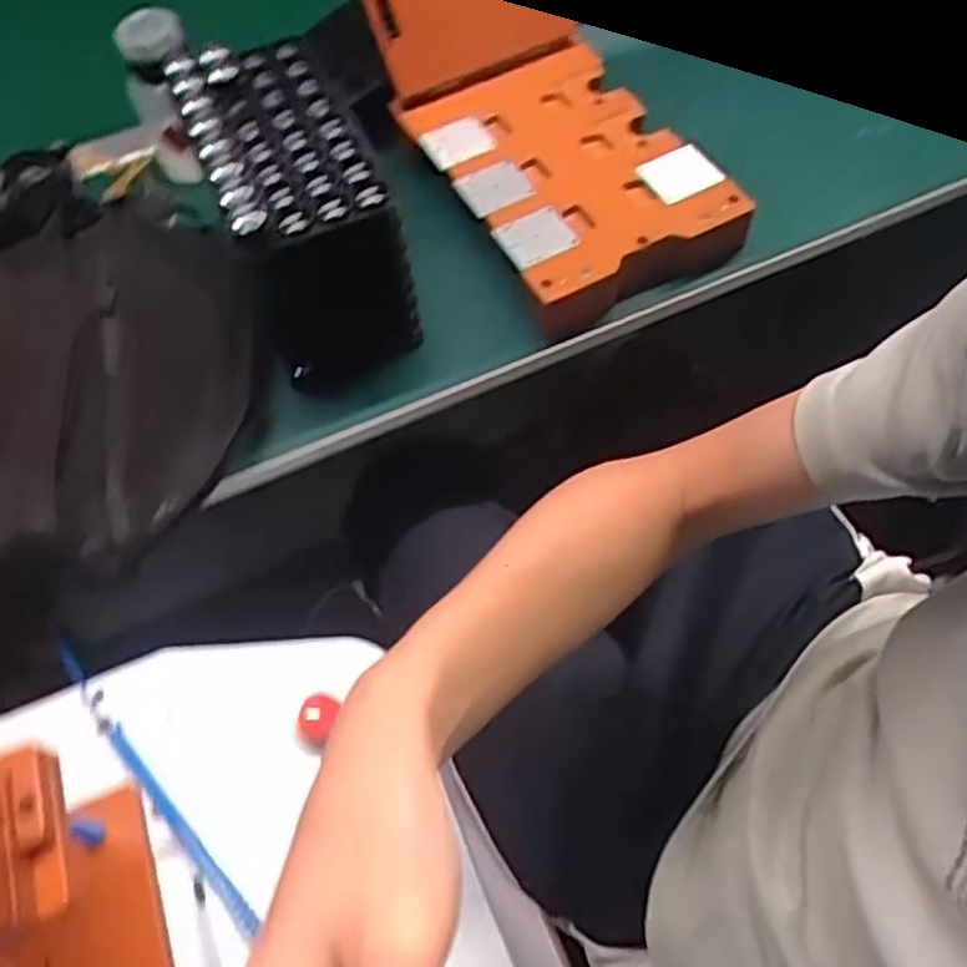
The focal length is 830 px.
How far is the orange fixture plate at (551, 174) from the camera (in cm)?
64.4
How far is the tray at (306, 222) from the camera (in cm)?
52.3
